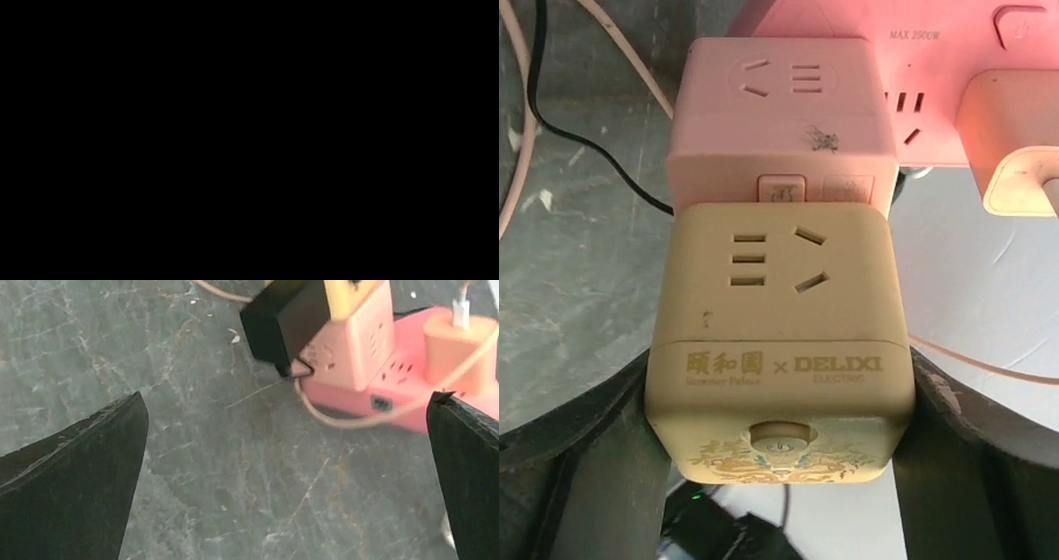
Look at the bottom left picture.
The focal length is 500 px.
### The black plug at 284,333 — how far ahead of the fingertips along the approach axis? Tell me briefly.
The gripper's remaining advance to be level with the black plug at 284,333 is 8.6 centimeters.

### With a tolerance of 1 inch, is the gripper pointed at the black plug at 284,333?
Nope.

